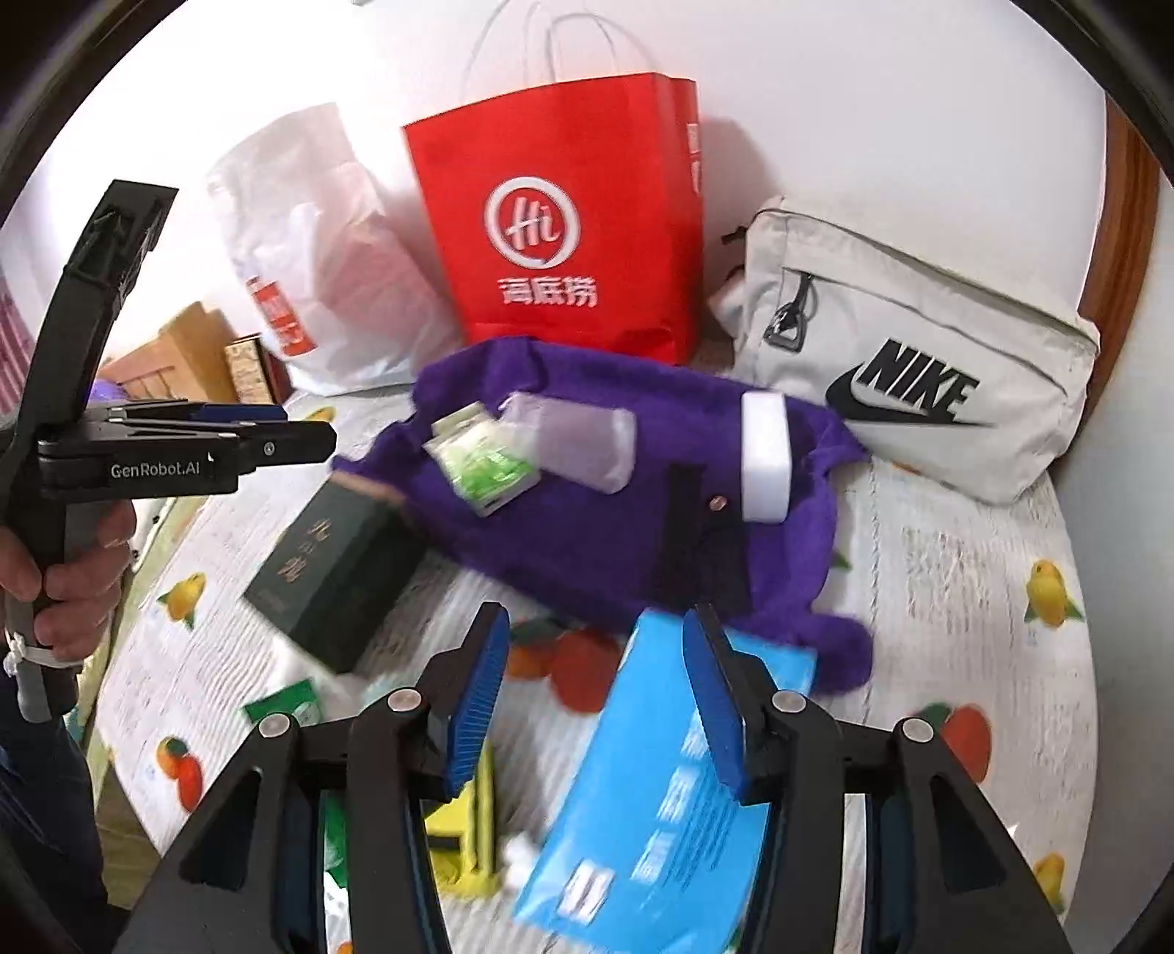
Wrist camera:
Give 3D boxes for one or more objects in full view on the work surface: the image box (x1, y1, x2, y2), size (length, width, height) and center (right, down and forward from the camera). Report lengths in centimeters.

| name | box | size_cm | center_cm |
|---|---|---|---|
| green packet | [425, 403, 540, 517] | [8.6, 5.4, 3.9] | [-8.0, -0.8, 33.7] |

